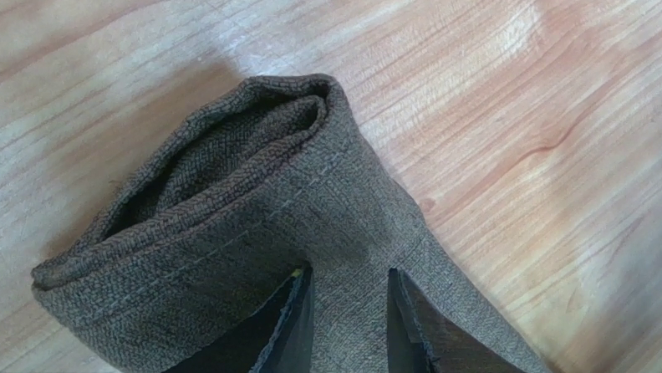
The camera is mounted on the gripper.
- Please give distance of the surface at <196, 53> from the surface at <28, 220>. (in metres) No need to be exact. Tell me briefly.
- Approximately 0.06 metres.
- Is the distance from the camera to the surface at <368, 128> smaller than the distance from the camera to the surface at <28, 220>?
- no
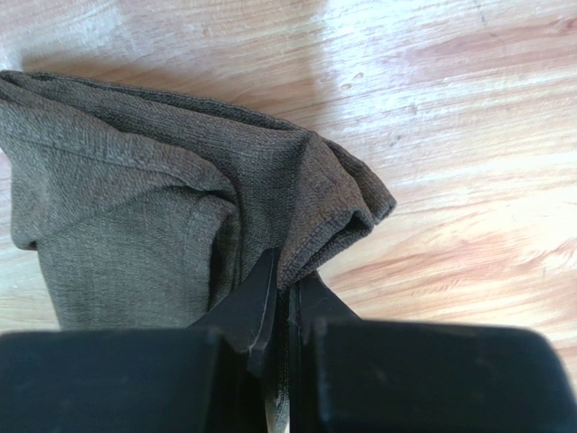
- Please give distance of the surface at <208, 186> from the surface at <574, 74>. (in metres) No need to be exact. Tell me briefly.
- Approximately 0.14 metres.
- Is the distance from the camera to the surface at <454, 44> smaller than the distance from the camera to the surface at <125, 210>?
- yes
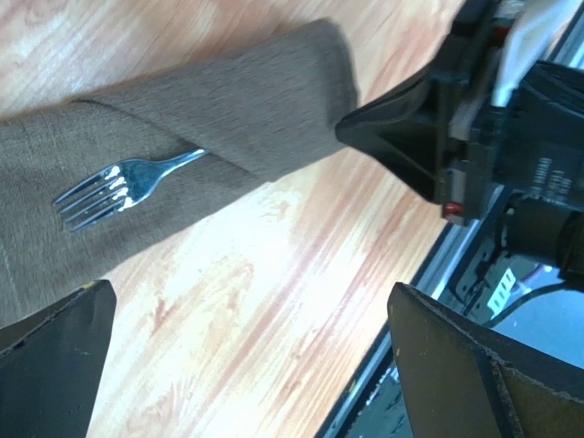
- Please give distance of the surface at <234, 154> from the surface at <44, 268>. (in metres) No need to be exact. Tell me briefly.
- Approximately 0.12 metres.
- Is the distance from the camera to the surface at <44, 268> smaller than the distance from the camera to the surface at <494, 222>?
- yes
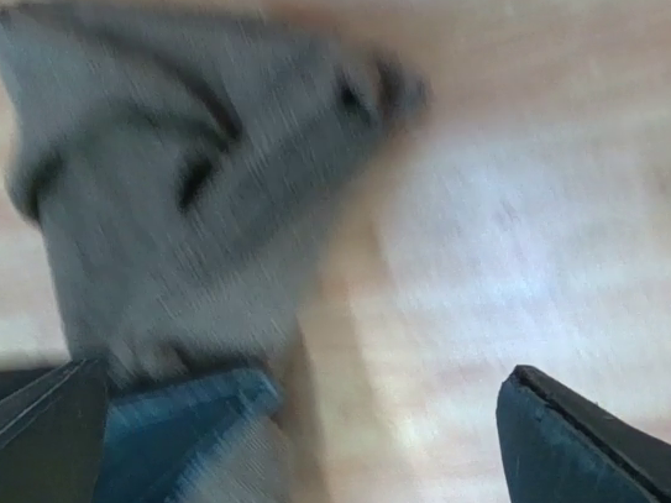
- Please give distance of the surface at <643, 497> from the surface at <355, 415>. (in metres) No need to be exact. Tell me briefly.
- Approximately 0.16 metres.
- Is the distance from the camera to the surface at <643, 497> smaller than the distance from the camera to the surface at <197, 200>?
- yes
